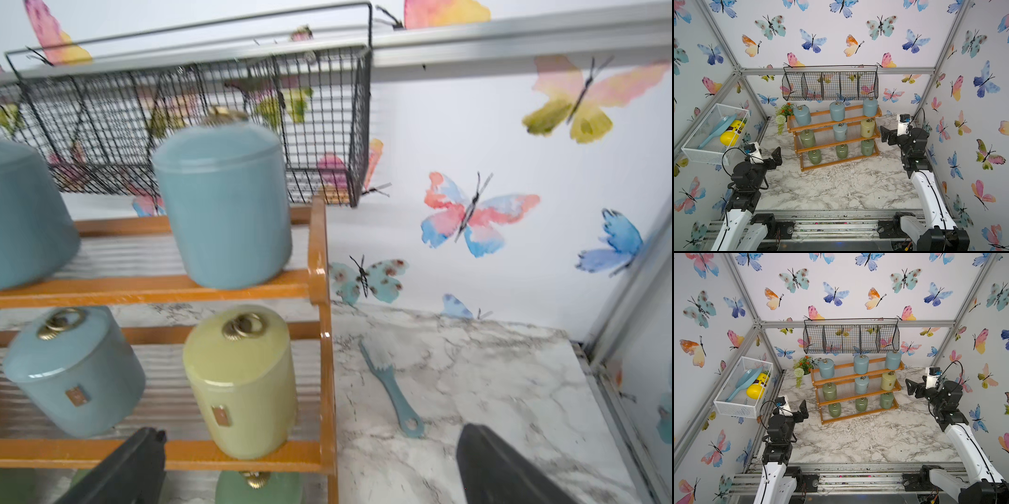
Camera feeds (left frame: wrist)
> Tell me which way, left or right, the TCP should go for the small blue brush near (387, 378).
right
> what's the forward distance to the small blue brush near (387, 378) from the fingertips along the gripper's pointing direction
11.6 inches
